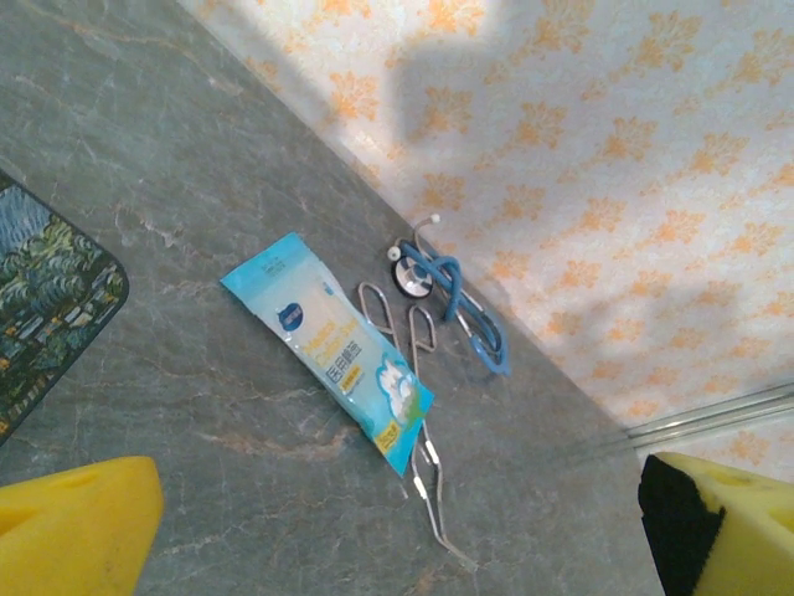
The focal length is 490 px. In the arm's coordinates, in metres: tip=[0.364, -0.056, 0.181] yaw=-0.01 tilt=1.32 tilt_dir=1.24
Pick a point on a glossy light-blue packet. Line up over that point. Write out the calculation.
Glossy light-blue packet: pixel (285, 284)
Where the gripper would land: (43, 590)
Offset right in the picture ≈ 0.067 m
Offset up in the picture ≈ 0.191 m
Picture right, in the arm's axes = (cos(yaw), sin(yaw)) = (cos(-0.01), sin(-0.01)) = (1.000, -0.010)
Picture up, in the arm's axes = (-sin(yaw), cos(yaw)) = (0.010, 1.000)
Move = offset right × picture right + offset up × picture up = 0.067 × (1.000, -0.010) + 0.191 × (0.010, 1.000) = (0.069, 0.190) m
New position = tip + move = (0.364, -0.056) + (0.069, 0.190) = (0.433, 0.134) m
Distance to move = √(0.069² + 0.190²) = 0.202 m
Lined up before moving (within 0.02 m)? 0.202 ≥ 0.02, so no
